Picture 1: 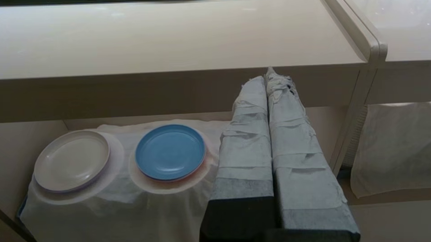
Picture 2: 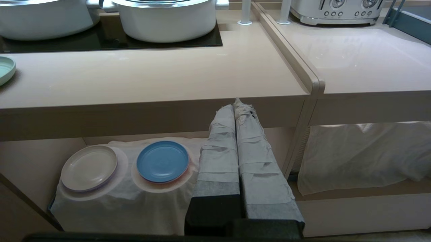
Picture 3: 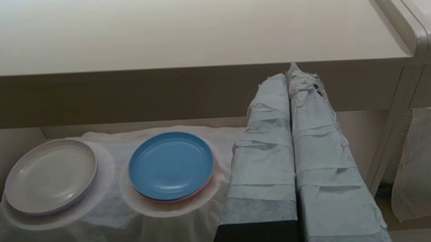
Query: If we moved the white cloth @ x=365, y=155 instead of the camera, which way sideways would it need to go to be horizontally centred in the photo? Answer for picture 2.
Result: left
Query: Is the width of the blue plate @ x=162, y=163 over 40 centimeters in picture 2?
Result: No
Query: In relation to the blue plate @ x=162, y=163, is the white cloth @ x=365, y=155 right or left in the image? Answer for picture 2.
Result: right
